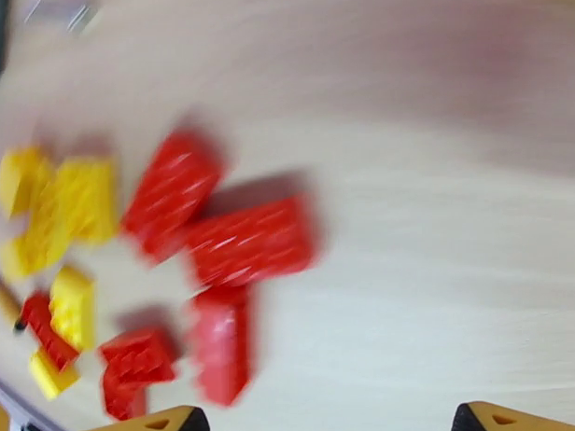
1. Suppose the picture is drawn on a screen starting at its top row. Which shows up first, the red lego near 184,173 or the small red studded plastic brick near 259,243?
the red lego
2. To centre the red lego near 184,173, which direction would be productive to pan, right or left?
left
